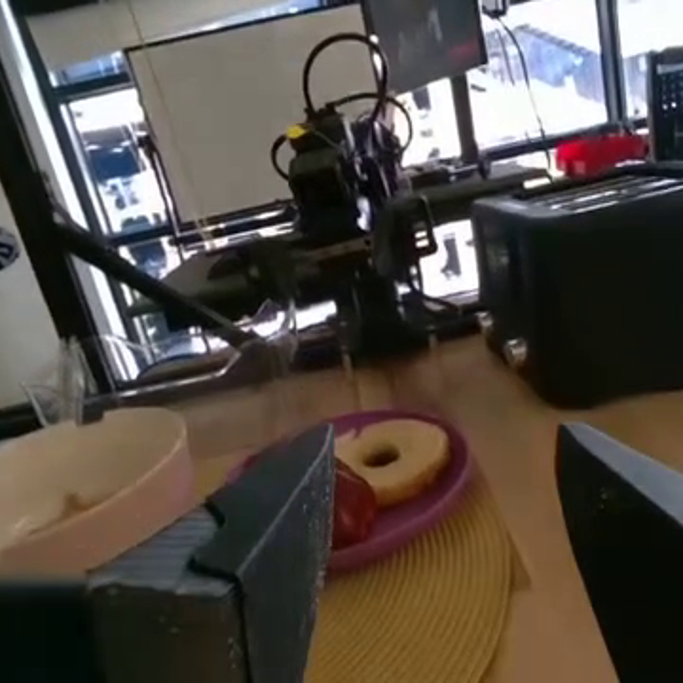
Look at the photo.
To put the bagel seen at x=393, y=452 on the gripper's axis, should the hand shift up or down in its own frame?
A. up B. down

B.

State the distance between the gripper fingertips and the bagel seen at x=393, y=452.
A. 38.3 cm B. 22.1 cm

A.

